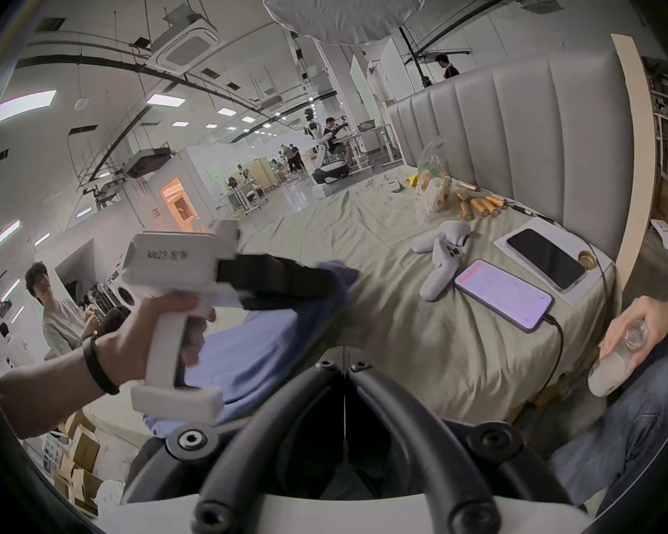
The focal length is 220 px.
Comparing point <285, 264> and point <185, 162>, the more distant object is point <185, 162>.
For point <235, 311> versus point <152, 285>, the deeper object is point <235, 311>.
The camera sees point <260, 133> at a depth of 613cm.
The distance from the camera to point <182, 184> comes out to 598cm.
Along the camera's viewing axis, point <263, 268> is 19cm out.
